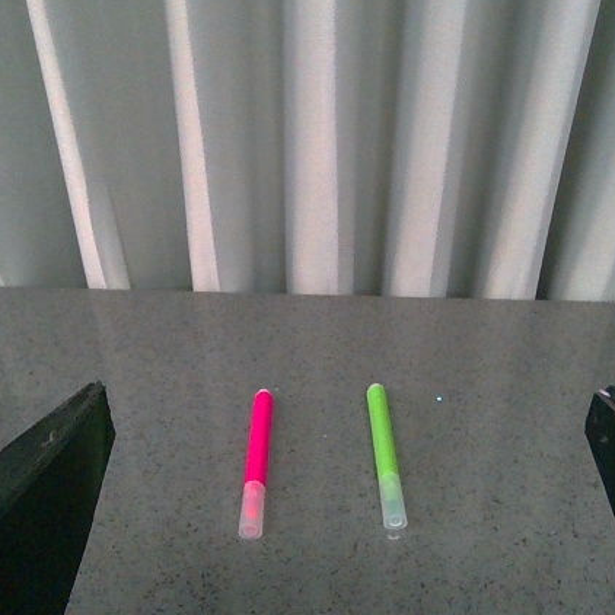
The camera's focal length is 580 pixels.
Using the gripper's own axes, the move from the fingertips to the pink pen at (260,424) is 3.4cm left, 26.5cm down and 26.2cm forward.
